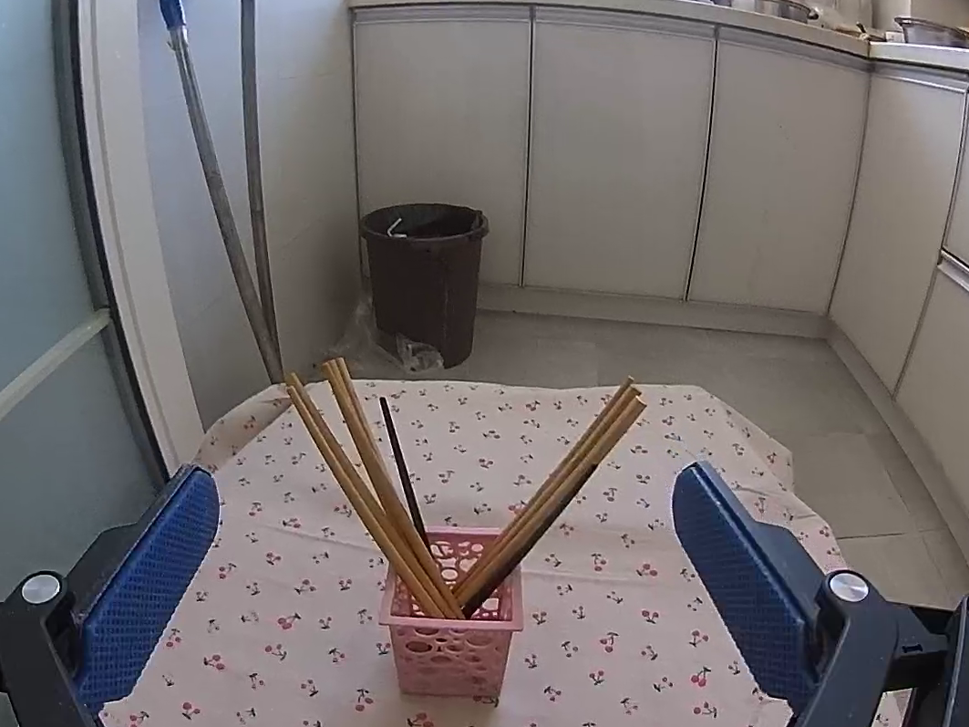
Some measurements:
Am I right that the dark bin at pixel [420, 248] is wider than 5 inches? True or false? true
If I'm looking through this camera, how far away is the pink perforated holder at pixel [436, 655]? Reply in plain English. Maybe 11.1 inches.
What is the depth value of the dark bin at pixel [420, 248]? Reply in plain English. It's about 40.7 inches away.
